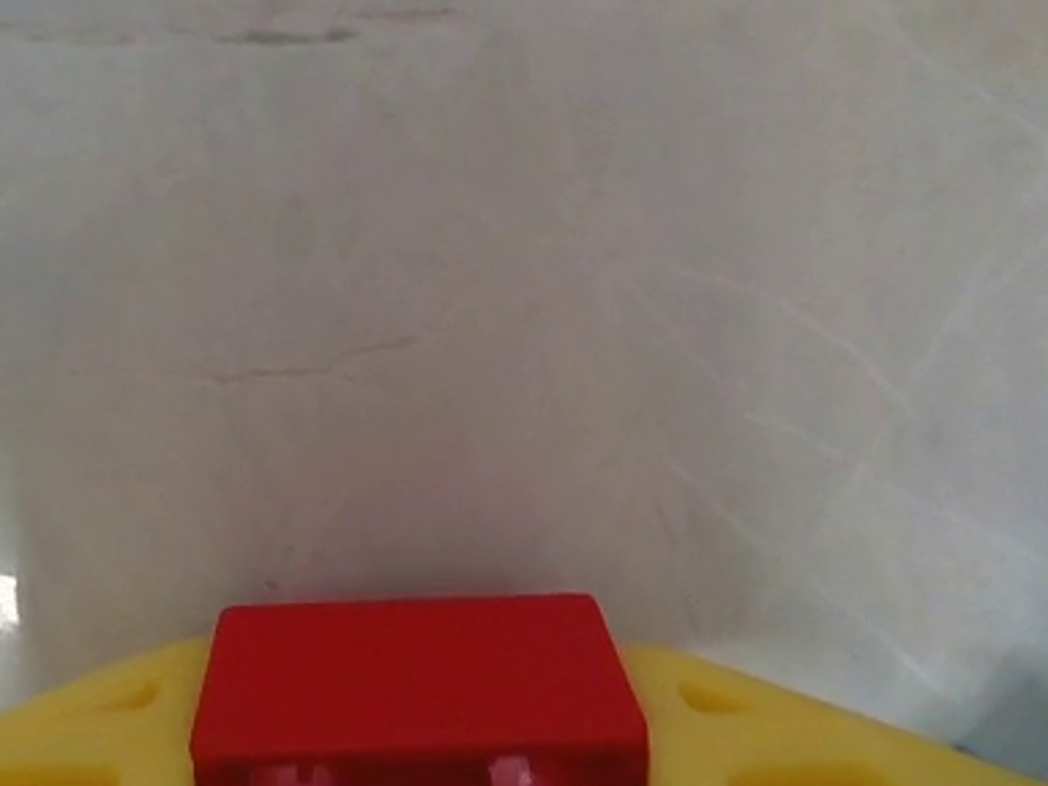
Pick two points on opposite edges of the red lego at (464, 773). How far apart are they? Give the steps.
Physical span ≈ 2.9 cm
Opposite edges: (195, 773), (645, 773)
Span in the image = 645 - 195 = 450 px
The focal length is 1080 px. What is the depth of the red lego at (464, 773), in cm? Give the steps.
Distance = focal length · physical span / span in the image = 1080 · 2.9 / 450 = 7.0 cm
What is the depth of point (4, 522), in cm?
9.0
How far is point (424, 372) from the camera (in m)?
0.09
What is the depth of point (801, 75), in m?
0.09
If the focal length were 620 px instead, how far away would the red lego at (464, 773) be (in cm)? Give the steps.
Distance = focal length · physical span / span in the image = 620 · 2.9 / 450 = 4.0 cm
